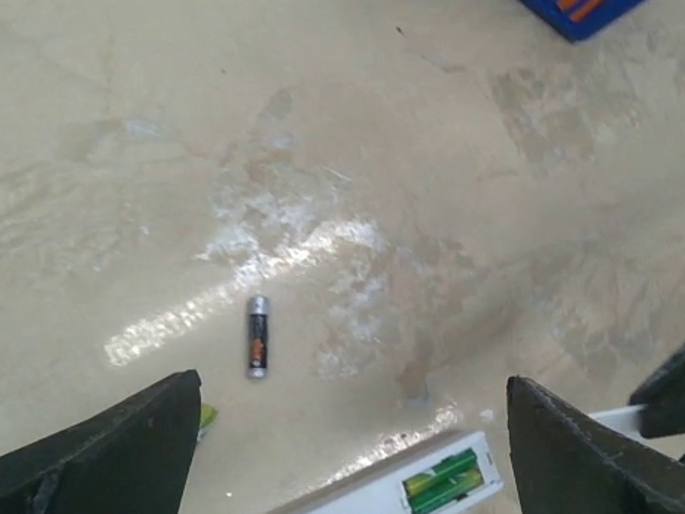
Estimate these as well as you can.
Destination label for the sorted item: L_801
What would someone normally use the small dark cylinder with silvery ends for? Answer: It is a battery, normally used to power small electronic devices.
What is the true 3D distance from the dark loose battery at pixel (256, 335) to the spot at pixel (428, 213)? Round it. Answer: 13 cm
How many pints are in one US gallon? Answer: Eight pints
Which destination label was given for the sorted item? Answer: The destination label is L_801.
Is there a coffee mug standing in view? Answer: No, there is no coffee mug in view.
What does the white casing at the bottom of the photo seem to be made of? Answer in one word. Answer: Plastic
